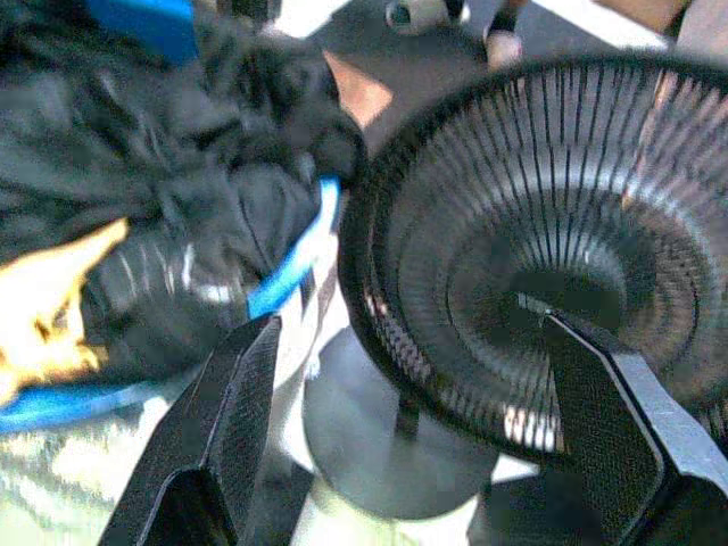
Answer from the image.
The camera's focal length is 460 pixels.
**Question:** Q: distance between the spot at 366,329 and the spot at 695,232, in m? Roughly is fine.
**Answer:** About 0.25 meters, straight-line.

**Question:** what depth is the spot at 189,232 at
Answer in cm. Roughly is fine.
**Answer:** Roughly 24 centimeters from the viewpoint.

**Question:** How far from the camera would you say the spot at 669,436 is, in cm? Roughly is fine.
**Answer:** It's roughly 7 centimeters from the lens.

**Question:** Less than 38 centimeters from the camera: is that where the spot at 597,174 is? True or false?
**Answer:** true

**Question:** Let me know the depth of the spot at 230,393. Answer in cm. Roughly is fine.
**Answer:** 8 centimeters or so.

